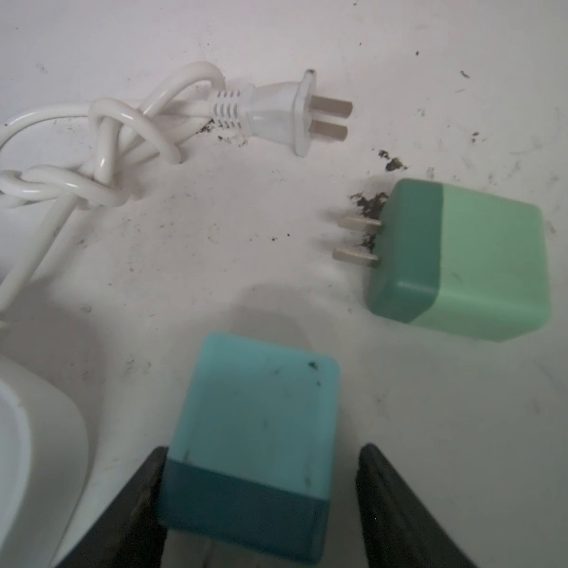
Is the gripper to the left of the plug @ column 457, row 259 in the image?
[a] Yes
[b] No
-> [a] Yes
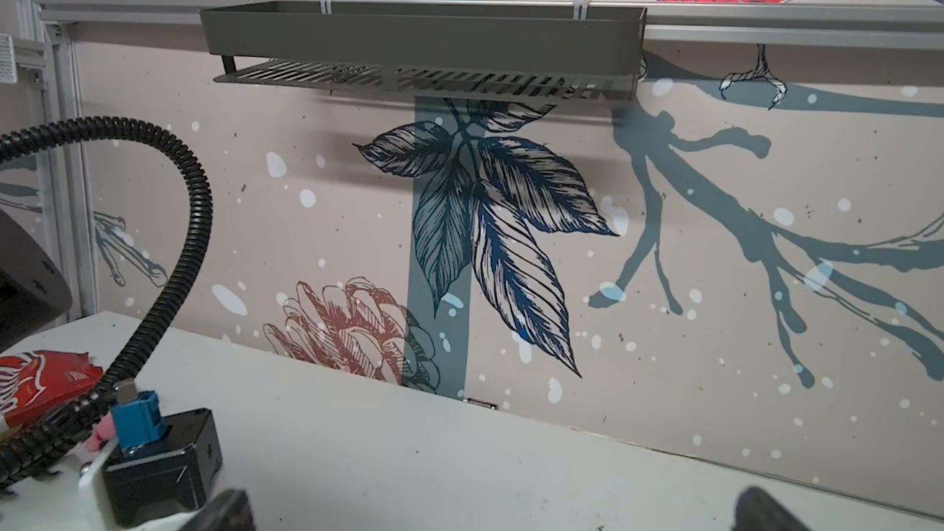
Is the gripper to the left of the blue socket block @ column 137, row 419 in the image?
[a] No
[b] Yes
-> [a] No
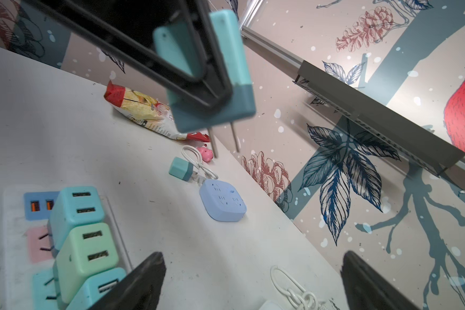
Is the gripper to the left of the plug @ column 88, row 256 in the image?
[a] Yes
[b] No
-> [b] No
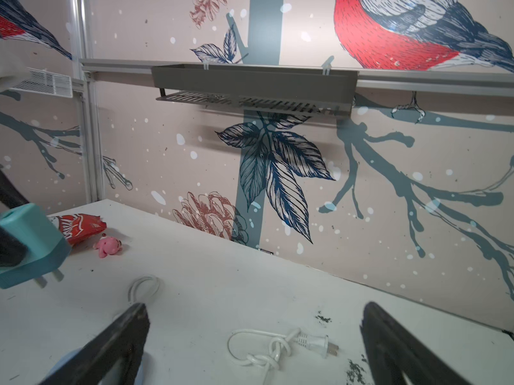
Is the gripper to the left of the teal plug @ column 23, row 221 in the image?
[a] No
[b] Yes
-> [a] No
